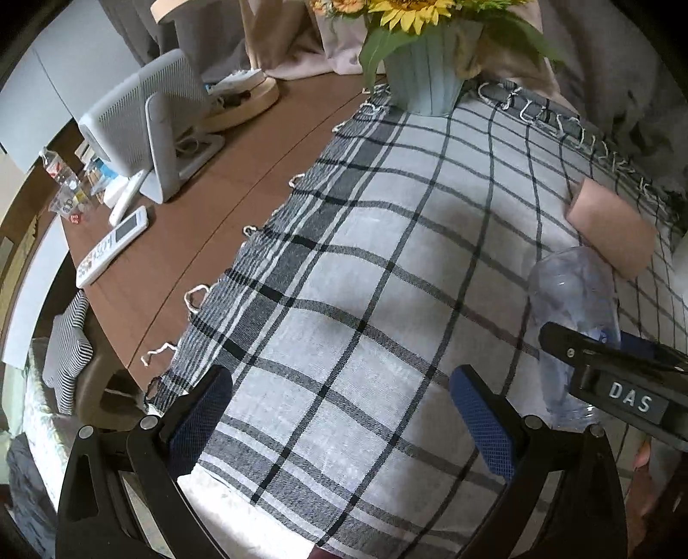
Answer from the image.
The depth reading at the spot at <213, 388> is 3.5 in.
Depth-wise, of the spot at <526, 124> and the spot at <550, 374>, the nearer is the spot at <550, 374>.
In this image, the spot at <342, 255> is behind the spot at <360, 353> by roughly 1.3 in.
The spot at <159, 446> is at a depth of 2.2 in.
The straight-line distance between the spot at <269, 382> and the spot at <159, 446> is 5.0 in.
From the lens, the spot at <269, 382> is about 7.1 in away.
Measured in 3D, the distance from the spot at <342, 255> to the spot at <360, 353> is 3.2 in.
